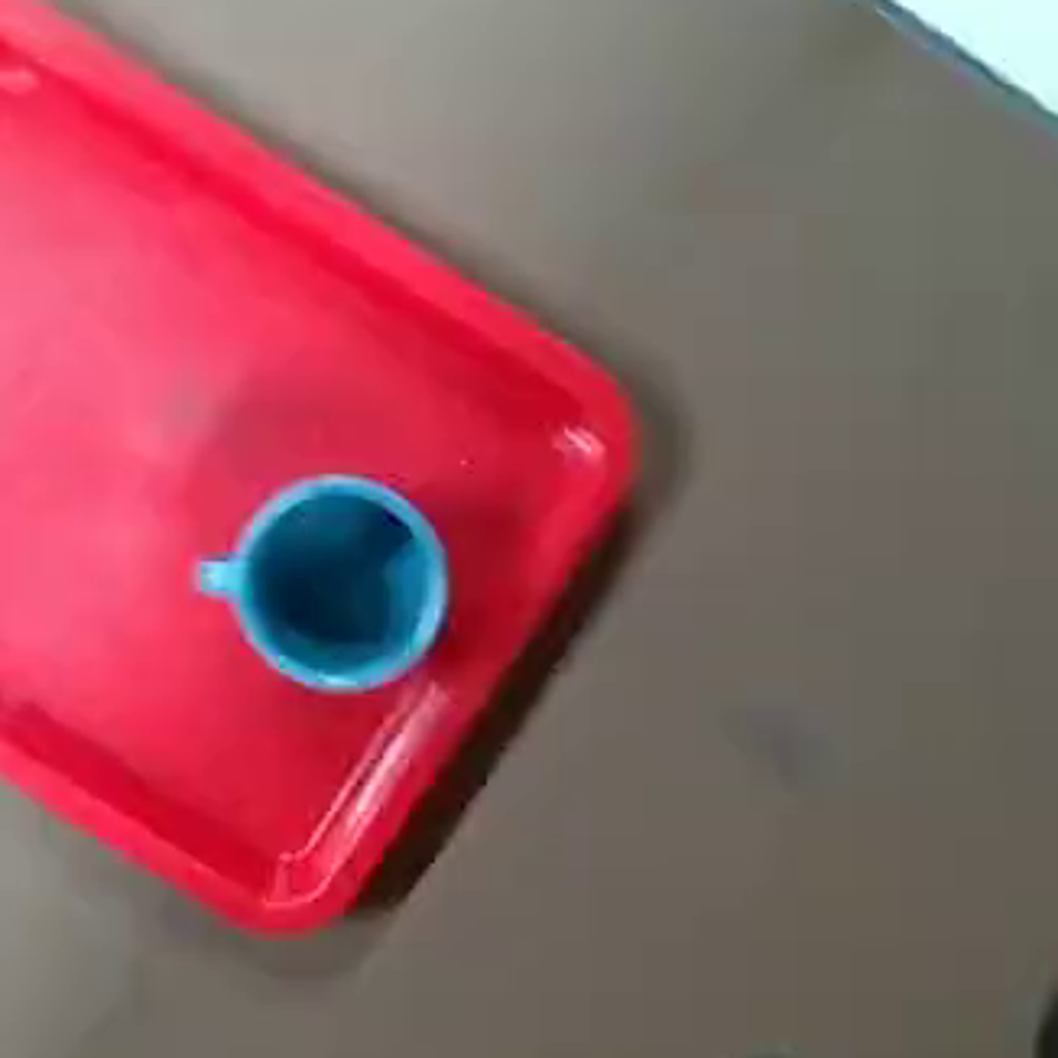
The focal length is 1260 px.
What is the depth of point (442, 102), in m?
0.496
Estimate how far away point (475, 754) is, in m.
0.530
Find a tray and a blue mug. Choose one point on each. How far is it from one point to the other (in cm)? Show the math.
Tray: at (40, 322), depth ≈ 51.1 cm
Blue mug: at (339, 572), depth ≈ 51.6 cm
Gap across the image ≈ 15.9 cm
Depth gap = 51.6 − 51.1 = 0.5 cm
Straight-line distance = √(gap across the image² + depth gap²) = √(15.9² + 0.5²) = 15.9 cm
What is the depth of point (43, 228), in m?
0.506
